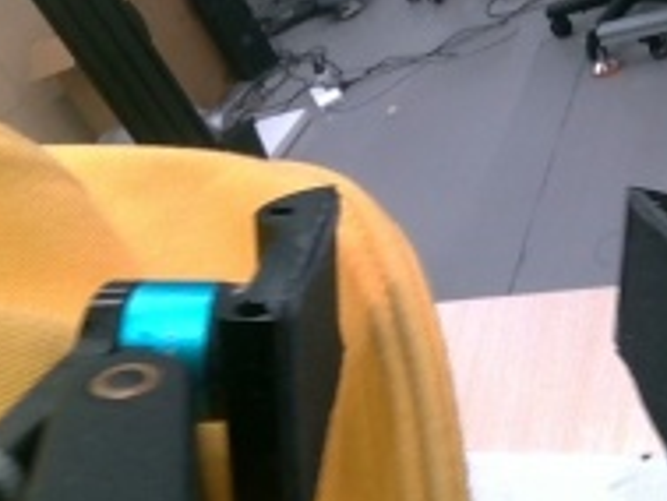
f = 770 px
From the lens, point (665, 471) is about 26.8 cm away.
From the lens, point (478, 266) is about 149.2 cm away.
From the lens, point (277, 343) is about 7.6 cm away.
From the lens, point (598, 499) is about 27.3 cm away.
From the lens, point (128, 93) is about 117.5 cm away.
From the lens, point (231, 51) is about 310.9 cm away.
